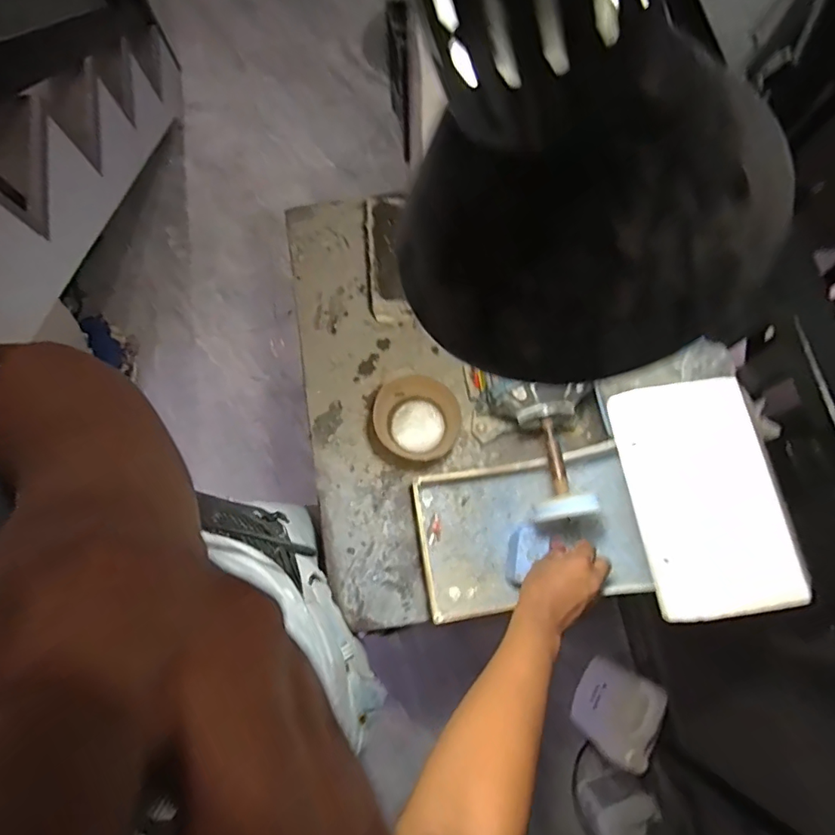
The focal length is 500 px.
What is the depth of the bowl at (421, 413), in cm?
74.5
